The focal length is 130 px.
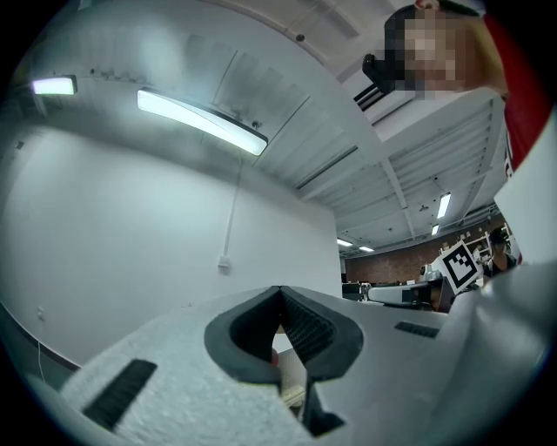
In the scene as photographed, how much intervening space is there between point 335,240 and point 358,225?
4.066ft

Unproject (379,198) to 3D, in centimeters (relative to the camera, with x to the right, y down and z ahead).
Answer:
(206.2, -48.9, 228.3)

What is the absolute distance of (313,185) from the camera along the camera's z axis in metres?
1.928

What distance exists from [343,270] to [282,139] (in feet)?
19.983

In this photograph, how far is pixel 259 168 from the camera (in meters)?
1.797

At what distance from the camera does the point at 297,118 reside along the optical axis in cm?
112.4

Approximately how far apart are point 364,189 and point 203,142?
2650mm

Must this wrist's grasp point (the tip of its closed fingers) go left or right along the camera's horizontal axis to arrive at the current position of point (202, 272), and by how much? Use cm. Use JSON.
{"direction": "left", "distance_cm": 66.1}

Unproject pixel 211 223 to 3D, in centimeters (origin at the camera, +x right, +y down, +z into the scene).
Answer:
(-64.3, 1.3, 117.9)

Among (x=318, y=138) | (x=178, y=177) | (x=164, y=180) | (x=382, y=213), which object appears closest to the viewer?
(x=164, y=180)

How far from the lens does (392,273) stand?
175.16 inches

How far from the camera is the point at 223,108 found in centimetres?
99.6

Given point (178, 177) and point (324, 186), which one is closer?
point (178, 177)

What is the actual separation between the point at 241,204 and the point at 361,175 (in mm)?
1863

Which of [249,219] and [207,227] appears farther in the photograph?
[249,219]

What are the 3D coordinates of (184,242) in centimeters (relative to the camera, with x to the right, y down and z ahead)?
(-80.9, 17.6, 97.3)

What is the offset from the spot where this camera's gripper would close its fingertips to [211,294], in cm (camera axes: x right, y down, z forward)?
(-58.0, 56.9, 85.6)

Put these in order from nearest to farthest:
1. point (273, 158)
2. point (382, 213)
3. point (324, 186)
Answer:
point (273, 158) < point (324, 186) < point (382, 213)

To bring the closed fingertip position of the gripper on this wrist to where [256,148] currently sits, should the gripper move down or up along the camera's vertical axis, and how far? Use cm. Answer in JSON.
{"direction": "up", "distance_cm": 70.4}

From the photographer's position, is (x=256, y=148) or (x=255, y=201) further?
(x=255, y=201)

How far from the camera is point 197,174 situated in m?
1.230

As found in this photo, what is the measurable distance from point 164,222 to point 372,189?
2998mm

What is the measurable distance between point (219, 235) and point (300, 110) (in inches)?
57.02

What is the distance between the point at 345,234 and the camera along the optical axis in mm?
4371

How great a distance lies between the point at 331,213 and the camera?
2.675m

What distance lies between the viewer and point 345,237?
4.555 meters

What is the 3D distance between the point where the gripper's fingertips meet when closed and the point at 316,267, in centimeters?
192.7
